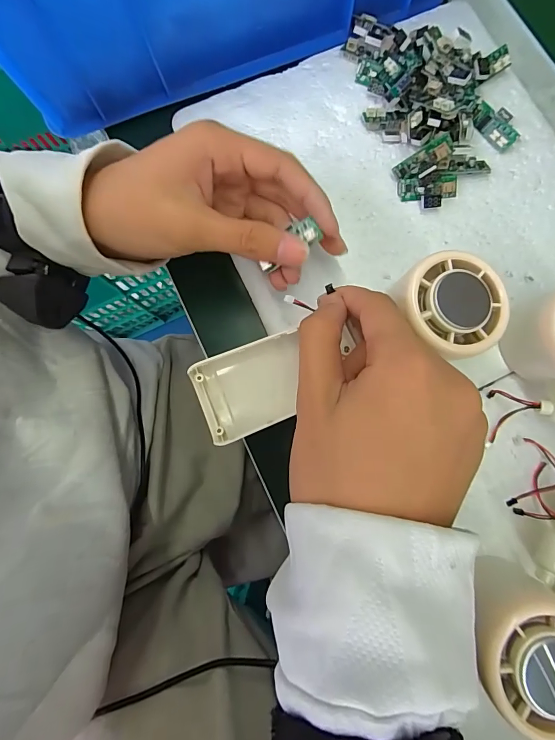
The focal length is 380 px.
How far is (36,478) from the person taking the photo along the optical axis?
10.49 inches

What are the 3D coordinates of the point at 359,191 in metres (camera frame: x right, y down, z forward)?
(0.059, -0.126, 0.252)

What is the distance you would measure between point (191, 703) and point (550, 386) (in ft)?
0.91

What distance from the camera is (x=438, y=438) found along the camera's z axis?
0.453 feet

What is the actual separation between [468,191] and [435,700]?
27.1cm

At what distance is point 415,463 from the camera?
0.449 feet

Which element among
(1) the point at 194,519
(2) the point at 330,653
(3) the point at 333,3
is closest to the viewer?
(2) the point at 330,653

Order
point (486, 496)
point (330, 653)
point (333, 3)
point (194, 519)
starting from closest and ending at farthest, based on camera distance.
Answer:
point (330, 653) < point (486, 496) < point (333, 3) < point (194, 519)

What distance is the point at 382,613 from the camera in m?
0.13

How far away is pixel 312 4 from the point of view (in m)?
0.25

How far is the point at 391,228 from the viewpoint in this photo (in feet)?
0.82

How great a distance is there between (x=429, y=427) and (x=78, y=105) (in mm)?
311

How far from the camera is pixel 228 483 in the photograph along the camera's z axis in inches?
15.76

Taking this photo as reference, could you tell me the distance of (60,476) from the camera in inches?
10.67

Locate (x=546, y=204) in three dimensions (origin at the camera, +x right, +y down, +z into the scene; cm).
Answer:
(18.7, -11.6, 24.3)

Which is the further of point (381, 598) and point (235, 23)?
point (235, 23)

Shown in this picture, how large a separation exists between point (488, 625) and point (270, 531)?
1.188 ft

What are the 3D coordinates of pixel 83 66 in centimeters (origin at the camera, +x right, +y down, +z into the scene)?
(-12.6, -20.1, 23.8)

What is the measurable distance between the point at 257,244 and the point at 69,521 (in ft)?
0.69

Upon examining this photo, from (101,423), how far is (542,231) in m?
0.35

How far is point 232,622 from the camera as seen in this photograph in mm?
300

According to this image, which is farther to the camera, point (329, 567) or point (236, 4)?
point (236, 4)

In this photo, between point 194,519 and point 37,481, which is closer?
point 37,481
